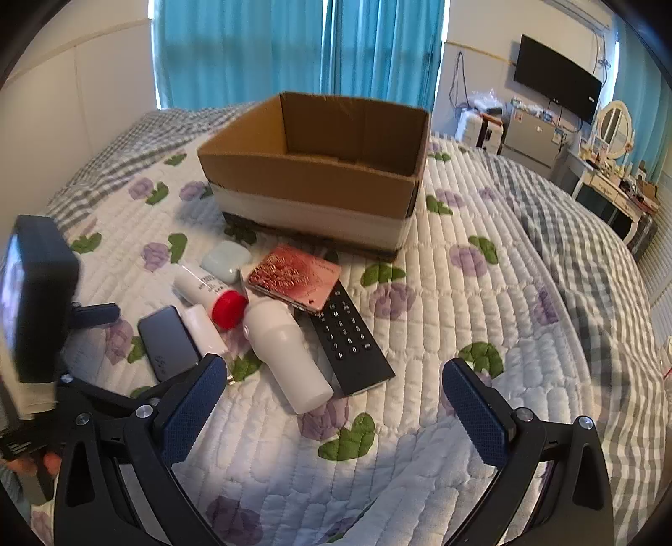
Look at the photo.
[request] what depth is the open cardboard box at [315, 167] at
A: 4 centimeters
B: 9 centimeters
C: 19 centimeters
D: 40 centimeters
[reply] C
[request] Quick one: depth of the pale blue earbud case at [224, 256]?
A: 12 centimeters
B: 25 centimeters
C: 17 centimeters
[reply] B
[request] How far away does the white floral quilt at [420, 336] sit from the point where this was shot?
A: 12 centimeters
B: 21 centimeters
[reply] B
[request] Need depth of the white bottle at [290, 357] from the camera.
A: 5 centimeters
B: 9 centimeters
C: 35 centimeters
D: 18 centimeters
[reply] D
[request] what is distance of the black remote at [350, 342] to the camera
A: 64 centimeters
B: 20 centimeters
C: 36 centimeters
[reply] B
